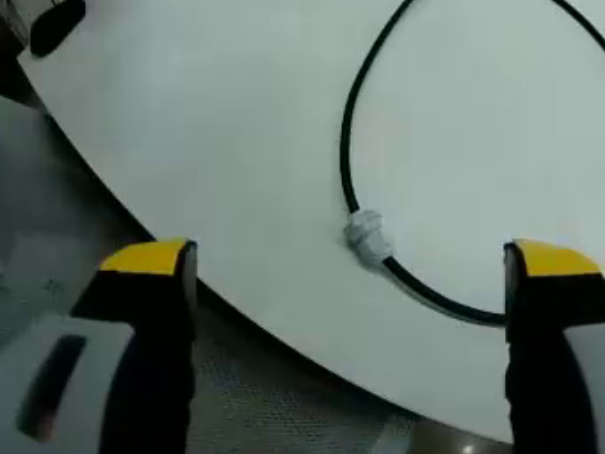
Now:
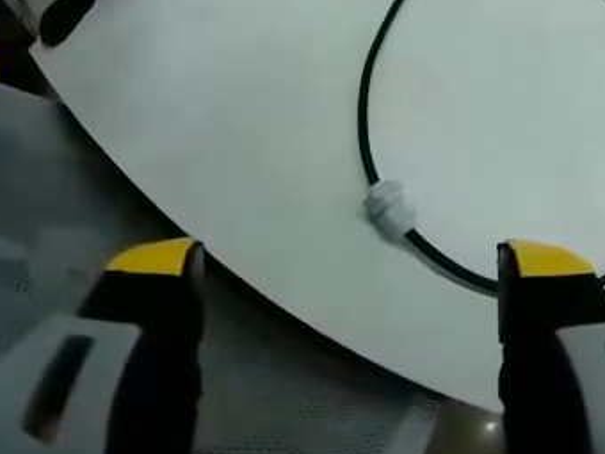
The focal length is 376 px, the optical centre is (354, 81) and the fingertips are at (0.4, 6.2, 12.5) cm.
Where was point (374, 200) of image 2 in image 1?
[353, 227]
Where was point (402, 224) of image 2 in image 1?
[380, 252]
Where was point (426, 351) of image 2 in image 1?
[402, 373]
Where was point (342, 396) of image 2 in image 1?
[317, 414]
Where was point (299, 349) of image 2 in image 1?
[275, 368]
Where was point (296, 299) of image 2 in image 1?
[274, 318]
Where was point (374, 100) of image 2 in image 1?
[357, 131]
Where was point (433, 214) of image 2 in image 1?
[410, 242]
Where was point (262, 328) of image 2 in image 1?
[238, 346]
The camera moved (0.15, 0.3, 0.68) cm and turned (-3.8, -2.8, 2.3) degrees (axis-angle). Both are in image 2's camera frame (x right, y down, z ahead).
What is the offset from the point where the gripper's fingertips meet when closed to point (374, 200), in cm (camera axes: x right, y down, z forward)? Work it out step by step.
Match in image 1: (353, 227)
Lens distortion: small
Without the rotation = (353, 227) rotated by (3.8, 2.8, -2.3) degrees = (376, 199)
Parallax in x = 376 - 374 = 2 px, too small to triangulate
Estimated depth ≈ 19.9 cm
Right of the camera ≈ 1.1 cm
Down from the camera ≈ 6.5 cm
From the fingertips = (right, down, depth) - fingertips = (1.1, 6.5, 19.9) - (0.4, 6.2, 12.5) = (0.7, 0.3, 7.4) cm
Between the fingers? no
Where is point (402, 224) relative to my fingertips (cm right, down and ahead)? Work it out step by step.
Match in image 1: (380, 252)
Lens distortion: too large to triangulate
Estimated depth ≈ 19.0 cm
Right of the camera ≈ 2.6 cm
Down from the camera ≈ 7.7 cm
From the fingertips = (right, down, depth) - fingertips = (2.6, 7.7, 19.0) - (0.4, 6.2, 12.5) = (2.2, 1.5, 6.5) cm
Between the fingers? no
